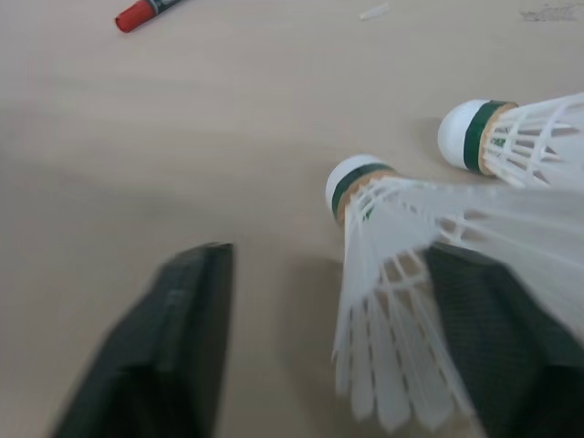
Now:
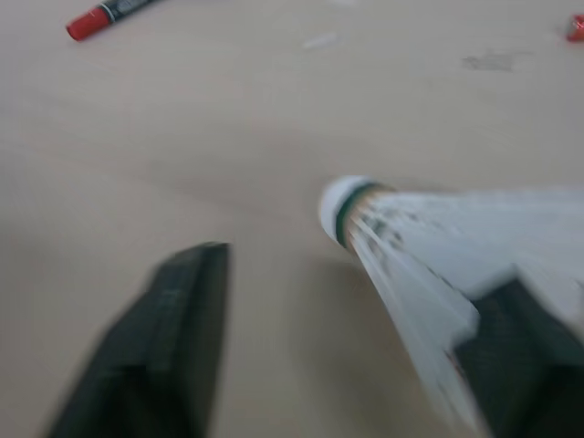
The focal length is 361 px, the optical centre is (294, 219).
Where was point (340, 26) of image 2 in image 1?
out of view
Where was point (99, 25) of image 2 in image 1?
[144, 17]
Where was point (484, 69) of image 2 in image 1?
[546, 21]
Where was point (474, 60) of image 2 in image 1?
[533, 15]
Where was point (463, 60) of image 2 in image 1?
[522, 16]
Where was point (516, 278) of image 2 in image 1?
on the gripper
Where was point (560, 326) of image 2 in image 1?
on the gripper
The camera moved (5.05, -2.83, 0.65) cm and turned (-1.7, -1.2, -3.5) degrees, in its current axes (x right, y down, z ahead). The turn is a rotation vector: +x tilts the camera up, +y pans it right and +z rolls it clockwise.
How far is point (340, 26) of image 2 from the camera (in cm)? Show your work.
Match in image 1: out of view, so can't triangulate
Depth by eye ≈ 23.3 cm
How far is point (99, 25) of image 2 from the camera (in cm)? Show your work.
Match in image 1: (144, 17)
Lens distortion: small
With the camera's turn undone = (144, 17) rotated by (1.7, 1.2, 3.5) degrees = (163, -4)
Shift in x = 163 - 99 = 64 px
Pixels from centre = 163 - 294 = -131 px
Depth = (focal length × move right - pixels from centre × move ahead) / shift = (361 × 5.05 - (-131) × 0.65) / 64 = (1823.05 - (-85.15)) / 64 = 1908.2 / 64 = 29.8 cm
